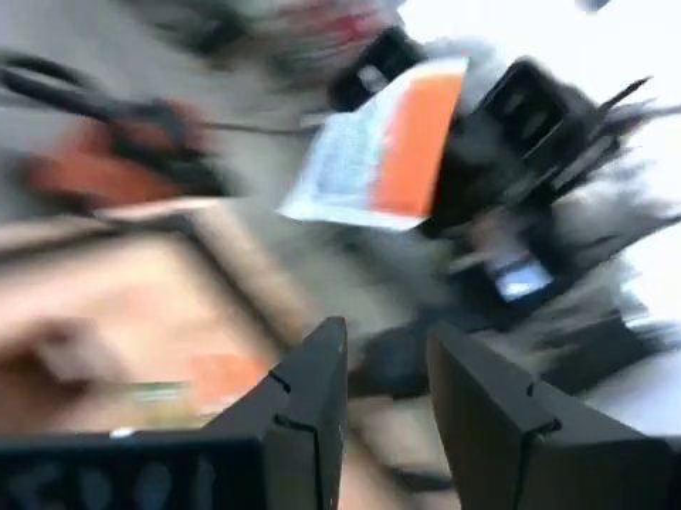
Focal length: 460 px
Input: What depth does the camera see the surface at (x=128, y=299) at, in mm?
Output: 545
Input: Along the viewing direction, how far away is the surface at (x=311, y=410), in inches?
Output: 2.6
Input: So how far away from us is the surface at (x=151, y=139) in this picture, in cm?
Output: 156.0
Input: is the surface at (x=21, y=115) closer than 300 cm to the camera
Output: Yes
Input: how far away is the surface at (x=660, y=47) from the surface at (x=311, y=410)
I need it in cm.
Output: 356.4
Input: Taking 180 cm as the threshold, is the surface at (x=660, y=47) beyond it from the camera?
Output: Yes
